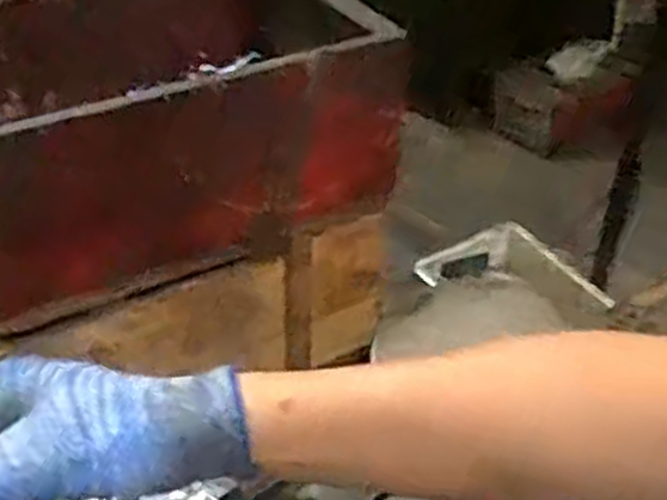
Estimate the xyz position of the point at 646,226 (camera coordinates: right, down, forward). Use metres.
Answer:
(0.762, -0.056, 2.262)

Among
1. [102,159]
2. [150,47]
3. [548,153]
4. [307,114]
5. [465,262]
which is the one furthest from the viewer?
[548,153]

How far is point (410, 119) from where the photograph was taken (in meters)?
2.641

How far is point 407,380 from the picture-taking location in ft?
1.157

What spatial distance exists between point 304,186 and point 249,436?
1.200ft

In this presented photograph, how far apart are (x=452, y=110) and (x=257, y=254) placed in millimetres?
2007

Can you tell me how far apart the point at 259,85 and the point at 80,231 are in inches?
6.30

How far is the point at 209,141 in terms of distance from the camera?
2.043 feet

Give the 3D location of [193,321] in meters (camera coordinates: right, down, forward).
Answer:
(-0.112, 0.057, 0.700)

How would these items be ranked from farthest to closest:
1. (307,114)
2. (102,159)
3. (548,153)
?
(548,153)
(307,114)
(102,159)

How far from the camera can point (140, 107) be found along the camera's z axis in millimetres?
577

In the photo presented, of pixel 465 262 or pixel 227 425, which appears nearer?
pixel 227 425

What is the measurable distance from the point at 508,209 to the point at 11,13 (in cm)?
225.1

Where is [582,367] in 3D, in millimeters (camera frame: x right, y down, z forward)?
(94, 45, 346)

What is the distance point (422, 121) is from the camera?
2.657m

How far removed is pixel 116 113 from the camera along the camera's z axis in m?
0.573

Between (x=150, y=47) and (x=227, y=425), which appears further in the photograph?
(x=150, y=47)

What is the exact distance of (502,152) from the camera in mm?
2708

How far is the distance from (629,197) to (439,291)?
1.721 m

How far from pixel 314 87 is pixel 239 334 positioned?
0.220 metres

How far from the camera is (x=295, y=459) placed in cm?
35.7

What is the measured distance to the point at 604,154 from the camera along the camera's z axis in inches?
106.16

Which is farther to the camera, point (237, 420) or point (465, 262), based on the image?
point (465, 262)
